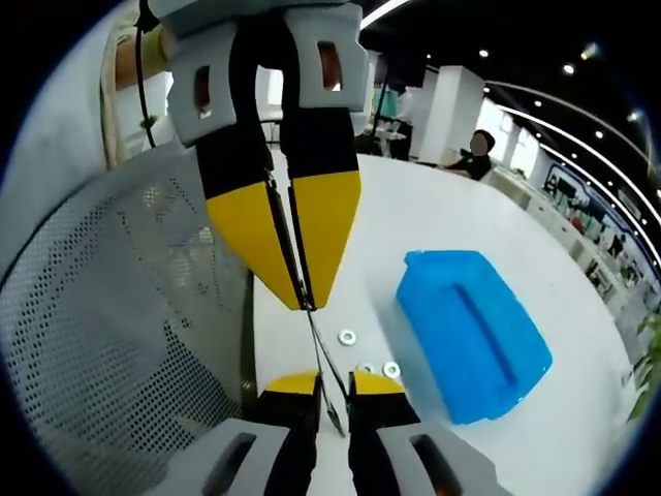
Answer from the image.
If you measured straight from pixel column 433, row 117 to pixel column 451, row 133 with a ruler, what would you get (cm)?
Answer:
53.1
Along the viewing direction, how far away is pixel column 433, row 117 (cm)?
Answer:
295.0
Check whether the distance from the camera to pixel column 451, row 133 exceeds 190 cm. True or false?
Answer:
True.
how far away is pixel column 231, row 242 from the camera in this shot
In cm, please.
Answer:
6.4
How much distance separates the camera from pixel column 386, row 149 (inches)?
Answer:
77.8
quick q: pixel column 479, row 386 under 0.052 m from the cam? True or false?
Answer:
False.
